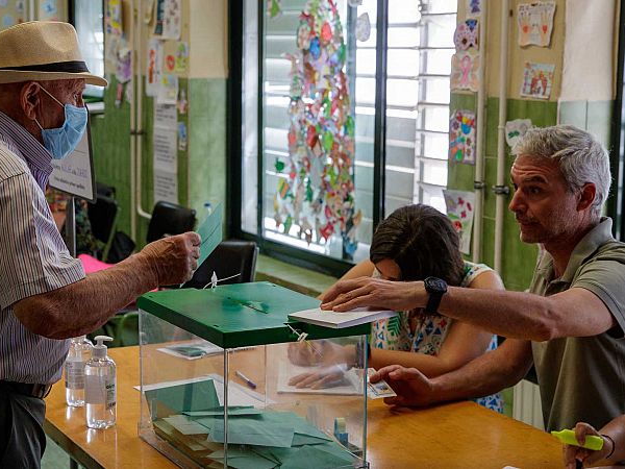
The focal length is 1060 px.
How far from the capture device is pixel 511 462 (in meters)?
2.29

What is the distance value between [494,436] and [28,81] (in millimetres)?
1299

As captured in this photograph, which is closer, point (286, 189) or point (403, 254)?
point (403, 254)

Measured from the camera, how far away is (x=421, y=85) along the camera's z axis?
4245mm

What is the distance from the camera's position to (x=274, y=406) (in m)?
2.17

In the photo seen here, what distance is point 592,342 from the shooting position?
242cm

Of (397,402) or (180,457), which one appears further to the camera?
(397,402)

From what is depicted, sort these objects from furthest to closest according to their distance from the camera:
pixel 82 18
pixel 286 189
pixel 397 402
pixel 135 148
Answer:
pixel 82 18
pixel 135 148
pixel 286 189
pixel 397 402

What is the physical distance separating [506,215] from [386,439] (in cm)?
147

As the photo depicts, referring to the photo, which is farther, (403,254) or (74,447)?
(403,254)

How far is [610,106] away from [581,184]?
1.16 metres

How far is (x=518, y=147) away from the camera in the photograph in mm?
2555

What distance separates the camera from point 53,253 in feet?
6.56

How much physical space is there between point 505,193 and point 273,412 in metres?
1.75

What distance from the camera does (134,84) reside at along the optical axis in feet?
20.1

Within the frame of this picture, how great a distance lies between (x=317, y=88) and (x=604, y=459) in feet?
9.61

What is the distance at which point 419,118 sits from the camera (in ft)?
14.0

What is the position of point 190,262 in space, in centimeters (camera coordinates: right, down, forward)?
(-25, 6, 219)

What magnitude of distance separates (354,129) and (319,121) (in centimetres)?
25

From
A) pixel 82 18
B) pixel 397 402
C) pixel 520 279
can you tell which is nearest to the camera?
pixel 397 402

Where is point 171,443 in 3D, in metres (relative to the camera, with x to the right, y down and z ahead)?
(-0.30, 0.45, 2.28)

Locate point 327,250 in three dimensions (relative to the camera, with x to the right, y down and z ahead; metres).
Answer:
(0.07, 0.08, 4.97)

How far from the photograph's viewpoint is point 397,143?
4438 millimetres
